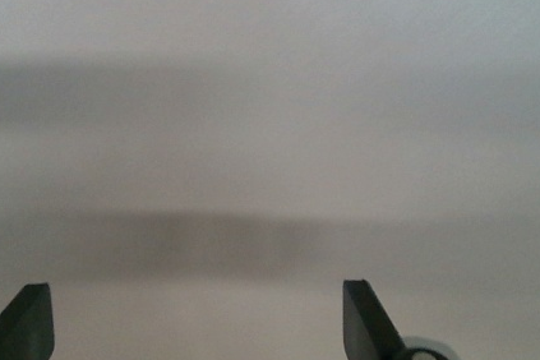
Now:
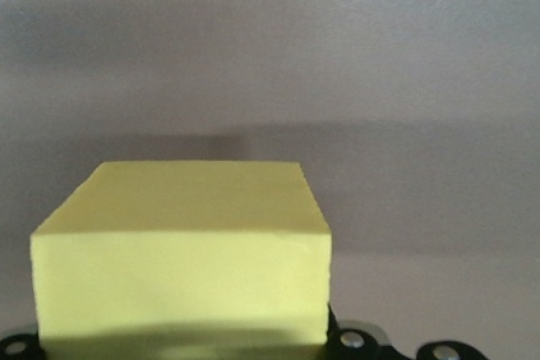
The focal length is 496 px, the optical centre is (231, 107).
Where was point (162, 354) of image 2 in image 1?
out of view
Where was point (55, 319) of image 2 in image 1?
moved
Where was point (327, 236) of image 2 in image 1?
moved
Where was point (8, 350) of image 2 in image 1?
on the gripper
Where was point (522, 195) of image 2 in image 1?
out of view
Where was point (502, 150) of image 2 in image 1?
out of view
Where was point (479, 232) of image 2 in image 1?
out of view
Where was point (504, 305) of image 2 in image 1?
out of view
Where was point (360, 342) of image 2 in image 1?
on the gripper
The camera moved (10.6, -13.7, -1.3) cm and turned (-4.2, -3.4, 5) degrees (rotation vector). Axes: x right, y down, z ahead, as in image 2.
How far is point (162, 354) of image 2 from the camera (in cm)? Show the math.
Match in image 1: out of view, so can't triangulate
Depth ≈ 10.4 cm
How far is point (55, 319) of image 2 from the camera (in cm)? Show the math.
Match in image 1: it moved, so can't triangulate
Depth ≈ 10.4 cm
